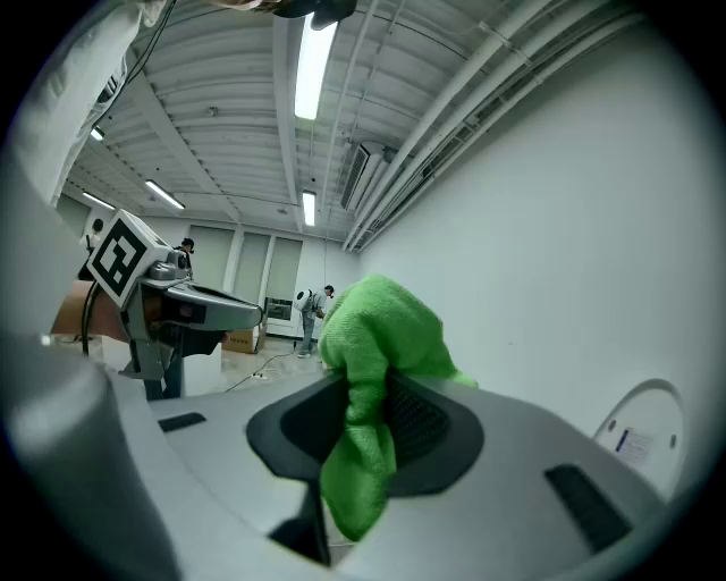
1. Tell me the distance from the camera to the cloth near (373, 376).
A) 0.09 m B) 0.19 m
A
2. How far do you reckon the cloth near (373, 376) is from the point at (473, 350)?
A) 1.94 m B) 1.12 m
B
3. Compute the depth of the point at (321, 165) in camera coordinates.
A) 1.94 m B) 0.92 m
A
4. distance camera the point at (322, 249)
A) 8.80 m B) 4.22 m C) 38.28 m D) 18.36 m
B
